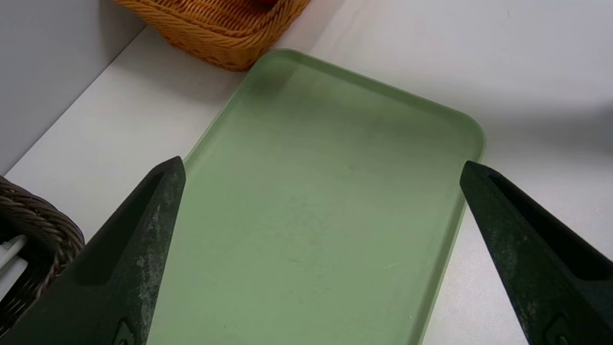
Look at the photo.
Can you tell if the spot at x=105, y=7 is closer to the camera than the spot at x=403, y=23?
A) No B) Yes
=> B
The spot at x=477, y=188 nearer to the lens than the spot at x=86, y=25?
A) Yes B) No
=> A
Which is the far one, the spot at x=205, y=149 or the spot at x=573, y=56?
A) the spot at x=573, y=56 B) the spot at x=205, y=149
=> A
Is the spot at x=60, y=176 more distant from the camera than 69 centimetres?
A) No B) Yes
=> A
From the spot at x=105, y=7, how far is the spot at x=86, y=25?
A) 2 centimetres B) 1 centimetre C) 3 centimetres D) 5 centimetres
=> C
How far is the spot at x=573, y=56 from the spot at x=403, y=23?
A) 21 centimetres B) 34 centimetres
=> A
